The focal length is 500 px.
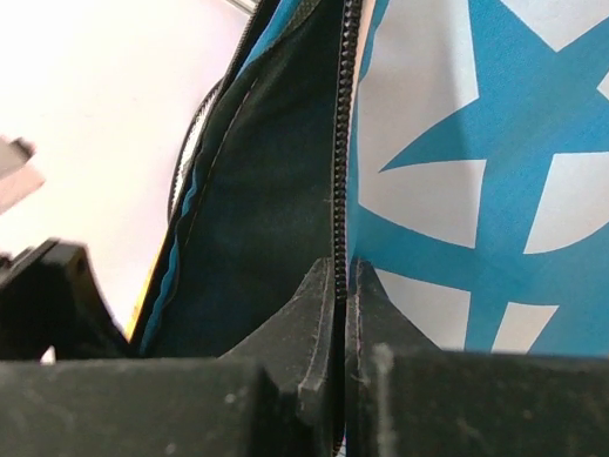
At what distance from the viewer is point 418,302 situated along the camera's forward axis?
0.528 ft

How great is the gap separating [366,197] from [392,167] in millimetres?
11

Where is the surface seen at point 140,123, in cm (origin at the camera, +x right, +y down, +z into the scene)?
(-23.1, -14.8, 72.4)

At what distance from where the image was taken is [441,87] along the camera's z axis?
13.2cm

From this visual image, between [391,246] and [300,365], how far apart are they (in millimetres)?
78

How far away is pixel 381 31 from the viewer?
0.400 feet

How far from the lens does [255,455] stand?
0.123ft

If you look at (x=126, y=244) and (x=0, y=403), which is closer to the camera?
(x=0, y=403)

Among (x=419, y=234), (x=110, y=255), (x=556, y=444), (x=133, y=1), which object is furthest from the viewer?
(x=110, y=255)

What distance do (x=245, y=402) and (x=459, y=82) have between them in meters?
0.119

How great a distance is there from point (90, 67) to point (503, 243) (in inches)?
25.93

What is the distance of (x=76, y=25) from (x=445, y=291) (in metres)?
0.662

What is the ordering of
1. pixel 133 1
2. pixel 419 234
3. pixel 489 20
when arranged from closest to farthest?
pixel 489 20
pixel 419 234
pixel 133 1

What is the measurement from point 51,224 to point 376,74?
0.677m

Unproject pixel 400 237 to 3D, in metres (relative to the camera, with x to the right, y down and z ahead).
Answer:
(0.029, 0.003, 0.148)

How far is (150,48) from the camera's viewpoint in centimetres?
70.7

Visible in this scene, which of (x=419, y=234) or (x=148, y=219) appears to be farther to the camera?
(x=148, y=219)

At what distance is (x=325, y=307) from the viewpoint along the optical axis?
106 millimetres

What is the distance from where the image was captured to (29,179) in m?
0.189

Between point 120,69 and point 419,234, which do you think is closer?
point 419,234

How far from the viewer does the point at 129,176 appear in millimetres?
734

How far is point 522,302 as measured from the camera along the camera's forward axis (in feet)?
0.575

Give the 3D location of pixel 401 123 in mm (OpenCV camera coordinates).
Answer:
(26, -28, 134)
